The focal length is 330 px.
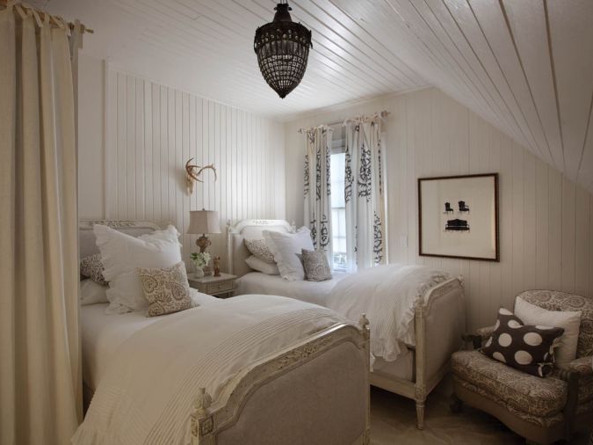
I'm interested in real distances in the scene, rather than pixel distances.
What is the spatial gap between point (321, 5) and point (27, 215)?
1960mm

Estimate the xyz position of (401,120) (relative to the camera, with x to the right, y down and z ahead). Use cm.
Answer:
(113, -110, 355)

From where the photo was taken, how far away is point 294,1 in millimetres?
1989

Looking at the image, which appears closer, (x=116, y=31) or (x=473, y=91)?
(x=473, y=91)

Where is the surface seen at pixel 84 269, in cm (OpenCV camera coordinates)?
(-150, 33, 235)

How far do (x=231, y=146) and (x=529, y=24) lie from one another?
12.4 feet

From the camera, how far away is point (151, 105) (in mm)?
3236

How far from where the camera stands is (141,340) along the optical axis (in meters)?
1.52

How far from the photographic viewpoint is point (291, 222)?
4.58 m

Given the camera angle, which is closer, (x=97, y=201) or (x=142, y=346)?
(x=142, y=346)

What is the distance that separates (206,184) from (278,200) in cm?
114

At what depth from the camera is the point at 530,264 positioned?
2816 millimetres

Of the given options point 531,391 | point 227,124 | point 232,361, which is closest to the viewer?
point 232,361

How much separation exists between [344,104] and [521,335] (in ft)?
9.52

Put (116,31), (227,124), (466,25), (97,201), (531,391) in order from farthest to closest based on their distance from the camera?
(227,124) → (97,201) → (116,31) → (531,391) → (466,25)

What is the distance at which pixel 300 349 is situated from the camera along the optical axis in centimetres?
138

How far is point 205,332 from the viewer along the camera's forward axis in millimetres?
1469

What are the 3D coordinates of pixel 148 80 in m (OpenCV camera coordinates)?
(-1.42, -1.37, 3.19)

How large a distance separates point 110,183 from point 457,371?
3.22 m

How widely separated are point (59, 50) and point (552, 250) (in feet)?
11.8

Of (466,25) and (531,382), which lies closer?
(466,25)

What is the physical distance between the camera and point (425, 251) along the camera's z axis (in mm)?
3363

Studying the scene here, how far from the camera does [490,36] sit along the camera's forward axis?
551 mm
